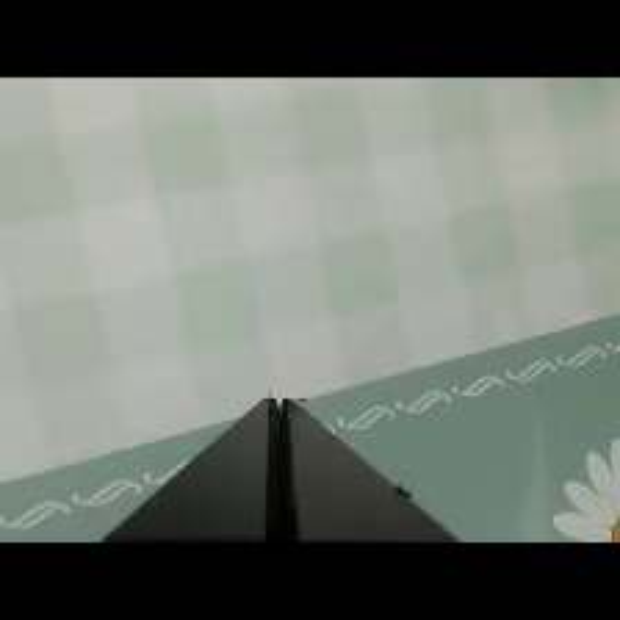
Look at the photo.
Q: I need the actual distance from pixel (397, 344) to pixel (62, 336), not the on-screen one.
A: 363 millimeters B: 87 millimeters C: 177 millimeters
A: C
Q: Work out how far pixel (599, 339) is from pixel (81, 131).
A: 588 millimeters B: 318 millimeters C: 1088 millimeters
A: B
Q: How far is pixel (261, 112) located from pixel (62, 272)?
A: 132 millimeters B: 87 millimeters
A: A
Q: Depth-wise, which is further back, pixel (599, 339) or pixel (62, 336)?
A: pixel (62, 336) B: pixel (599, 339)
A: B
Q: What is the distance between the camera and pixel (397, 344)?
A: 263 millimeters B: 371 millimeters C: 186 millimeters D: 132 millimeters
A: B
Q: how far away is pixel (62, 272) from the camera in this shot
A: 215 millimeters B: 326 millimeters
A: B
